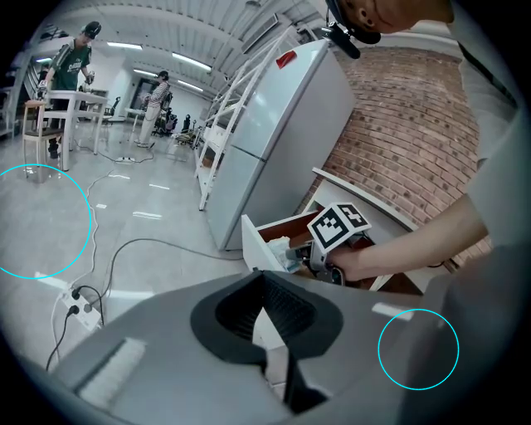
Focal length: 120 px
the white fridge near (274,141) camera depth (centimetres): 56
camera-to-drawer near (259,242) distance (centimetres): 23
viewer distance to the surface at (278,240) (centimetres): 34
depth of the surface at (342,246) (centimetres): 20
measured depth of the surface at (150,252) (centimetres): 55
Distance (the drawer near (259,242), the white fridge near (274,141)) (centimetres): 52
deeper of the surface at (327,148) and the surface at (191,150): surface at (191,150)
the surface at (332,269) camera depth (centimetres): 19
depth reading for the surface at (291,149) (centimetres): 63
